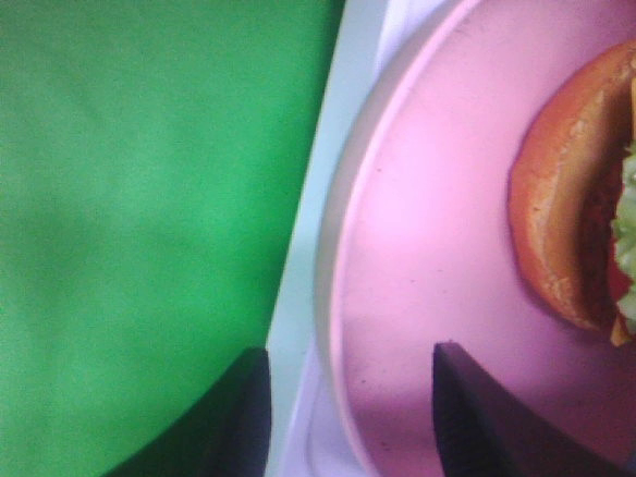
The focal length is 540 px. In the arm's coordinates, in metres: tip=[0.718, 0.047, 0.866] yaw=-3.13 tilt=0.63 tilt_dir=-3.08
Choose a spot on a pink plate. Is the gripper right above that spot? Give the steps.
Pink plate: at (509, 44)
Going straight down, the gripper lands at: (189, 261)
Gap right in the picture ≈ 0.086 m
Gap up in the picture ≈ 0.072 m
Picture right, in the arm's axes = (cos(yaw), sin(yaw)) = (cos(-3.13), sin(-3.13)) = (-1.000, -0.012)
Picture up, in the arm's axes = (-sin(yaw), cos(yaw)) = (0.012, -1.000)
Move = gap right * picture right + gap up * picture up = 0.086 * (-1.000, -0.012) + 0.072 * (0.012, -1.000) = (-0.085, -0.073) m
Goal = tip + move = (0.718, 0.047) + (-0.085, -0.073) = (0.633, -0.026) m
Distance to move = sqrt((-0.085)^2 + (-0.073)^2) = 0.112 m
Lined up (within 0.02 m)? 0.112 >= 0.02, so no
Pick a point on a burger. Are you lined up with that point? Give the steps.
Burger: at (603, 193)
Going straight down, the gripper lands at: (189, 261)
Gap right in the picture ≈ 0.117 m
Gap up in the picture ≈ 0.025 m
Picture right, in the arm's axes = (cos(yaw), sin(yaw)) = (cos(-3.13), sin(-3.13)) = (-1.000, -0.012)
Picture up, in the arm's axes = (-sin(yaw), cos(yaw)) = (0.012, -1.000)
Move = gap right * picture right + gap up * picture up = 0.117 * (-1.000, -0.012) + 0.025 * (0.012, -1.000) = (-0.117, -0.026) m
Goal = tip + move = (0.718, 0.047) + (-0.117, -0.026) = (0.601, 0.021) m
Distance to move = sqrt((-0.117)^2 + (-0.026)^2) = 0.120 m
Lined up (within 0.02 m)? 0.120 >= 0.02, so no
